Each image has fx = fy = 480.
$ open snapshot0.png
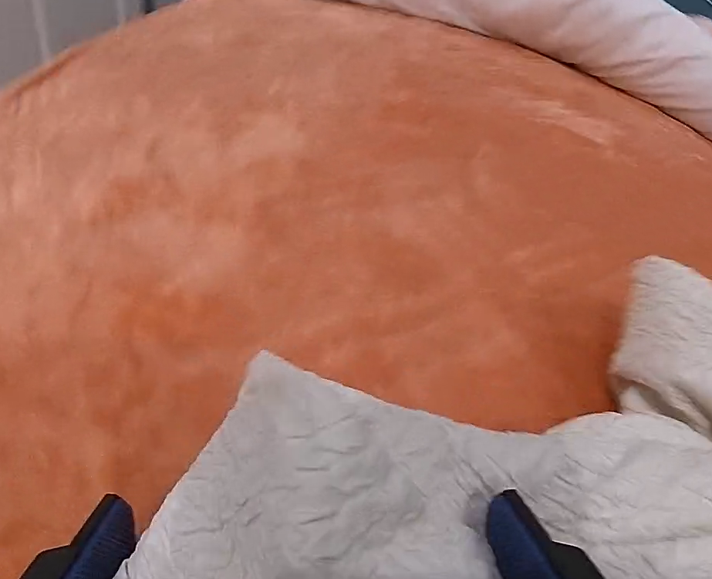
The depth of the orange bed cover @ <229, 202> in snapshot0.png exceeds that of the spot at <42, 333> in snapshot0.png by three inches.
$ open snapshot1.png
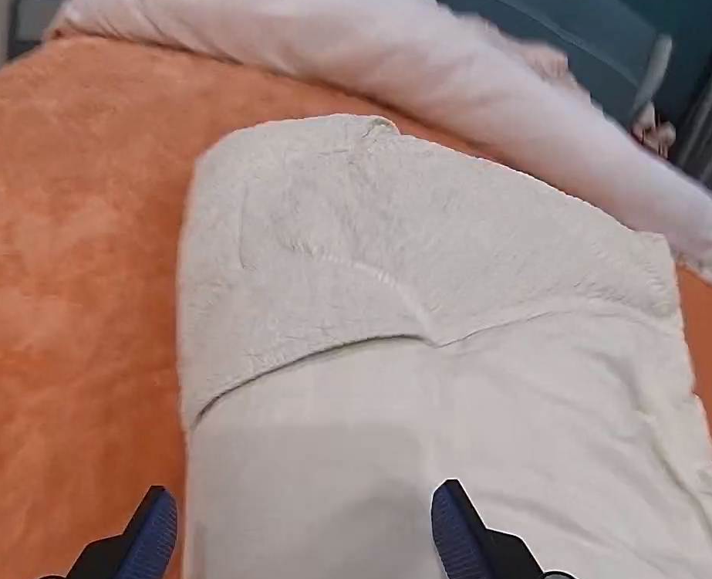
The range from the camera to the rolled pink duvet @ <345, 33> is twenty-eight inches.
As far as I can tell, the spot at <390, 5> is twenty-eight inches from the camera.
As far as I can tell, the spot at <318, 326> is seven inches from the camera.
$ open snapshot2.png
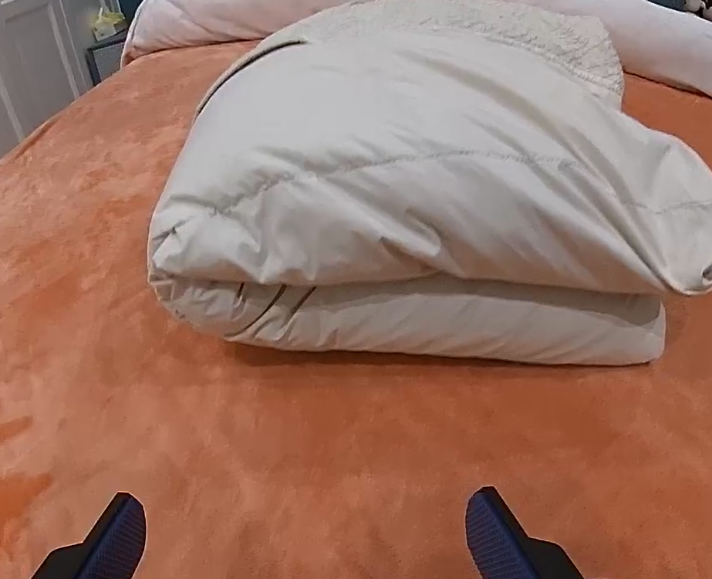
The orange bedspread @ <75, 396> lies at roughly nine inches from the camera.
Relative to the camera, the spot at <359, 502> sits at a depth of seven inches.
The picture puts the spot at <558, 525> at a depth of seven inches.
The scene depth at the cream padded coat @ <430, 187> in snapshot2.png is seven inches.
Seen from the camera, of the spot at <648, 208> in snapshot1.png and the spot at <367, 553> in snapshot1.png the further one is the spot at <648, 208> in snapshot1.png.
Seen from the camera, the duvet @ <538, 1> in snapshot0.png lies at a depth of twenty-three inches.
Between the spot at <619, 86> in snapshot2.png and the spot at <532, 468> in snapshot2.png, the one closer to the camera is the spot at <532, 468> in snapshot2.png.
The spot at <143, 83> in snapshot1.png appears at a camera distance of twenty-three inches.
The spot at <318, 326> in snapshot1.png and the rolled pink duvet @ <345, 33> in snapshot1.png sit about twenty-eight inches from each other.
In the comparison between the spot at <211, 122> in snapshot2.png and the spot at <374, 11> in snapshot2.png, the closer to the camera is the spot at <211, 122> in snapshot2.png.
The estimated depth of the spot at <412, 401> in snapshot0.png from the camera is six inches.
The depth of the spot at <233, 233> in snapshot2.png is seven inches.
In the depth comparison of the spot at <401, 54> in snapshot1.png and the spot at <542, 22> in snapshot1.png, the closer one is the spot at <401, 54> in snapshot1.png.
